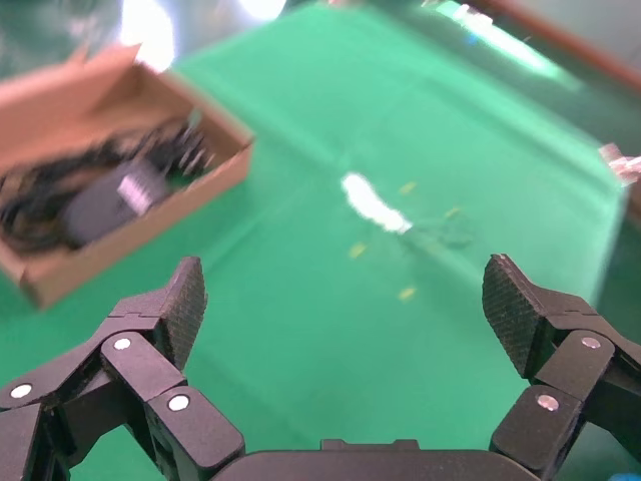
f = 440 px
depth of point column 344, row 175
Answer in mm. 525 mm
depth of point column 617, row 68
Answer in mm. 2613 mm
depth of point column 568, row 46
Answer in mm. 2742 mm
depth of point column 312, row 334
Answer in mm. 393 mm
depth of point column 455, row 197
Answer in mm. 554 mm
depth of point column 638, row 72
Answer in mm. 2548 mm
